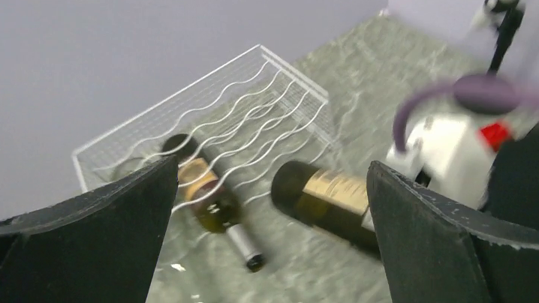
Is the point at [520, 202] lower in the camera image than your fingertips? yes
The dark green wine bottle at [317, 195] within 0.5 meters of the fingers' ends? yes
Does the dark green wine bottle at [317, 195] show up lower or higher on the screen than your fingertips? lower
